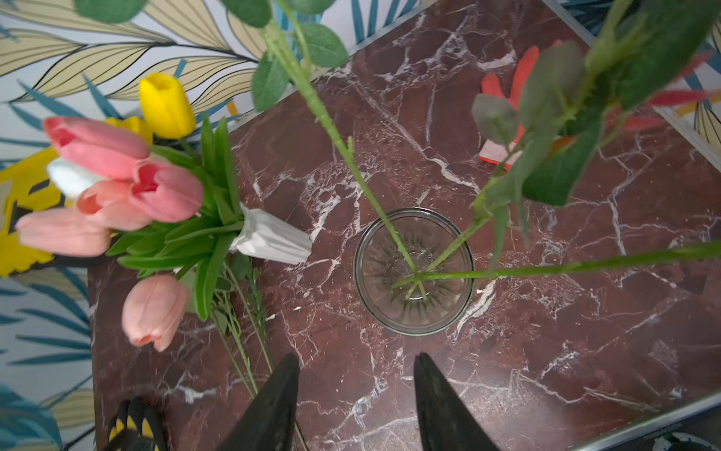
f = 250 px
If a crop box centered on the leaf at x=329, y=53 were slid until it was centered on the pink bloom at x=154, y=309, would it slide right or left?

Left.

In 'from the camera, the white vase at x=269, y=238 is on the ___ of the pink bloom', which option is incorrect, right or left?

Left.

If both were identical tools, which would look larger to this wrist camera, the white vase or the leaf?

The leaf.

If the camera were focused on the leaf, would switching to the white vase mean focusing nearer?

No.

